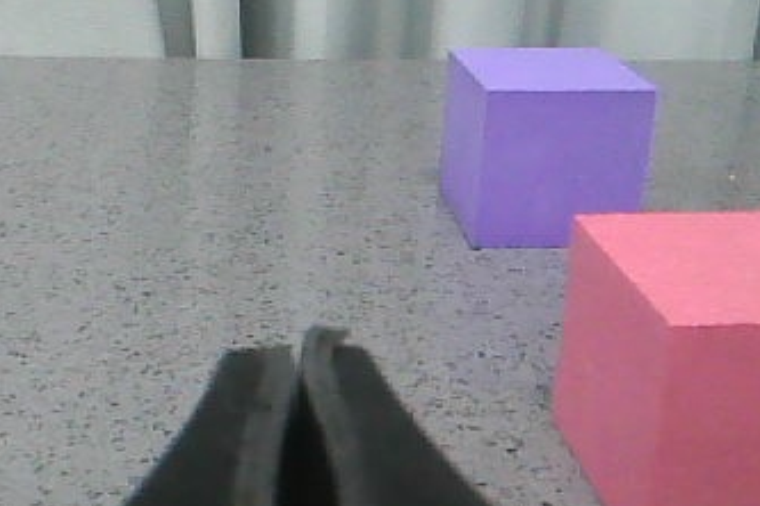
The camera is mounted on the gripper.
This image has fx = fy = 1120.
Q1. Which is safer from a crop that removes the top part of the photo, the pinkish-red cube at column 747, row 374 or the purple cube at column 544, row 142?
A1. The pinkish-red cube.

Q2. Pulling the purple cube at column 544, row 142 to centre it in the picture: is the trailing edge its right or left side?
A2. Right.

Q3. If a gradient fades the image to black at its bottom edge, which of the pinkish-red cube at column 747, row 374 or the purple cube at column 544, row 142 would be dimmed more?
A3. The pinkish-red cube.

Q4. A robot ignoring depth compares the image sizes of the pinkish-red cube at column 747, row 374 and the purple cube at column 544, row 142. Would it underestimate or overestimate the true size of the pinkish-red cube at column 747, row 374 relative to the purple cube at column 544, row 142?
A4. Overestimate.

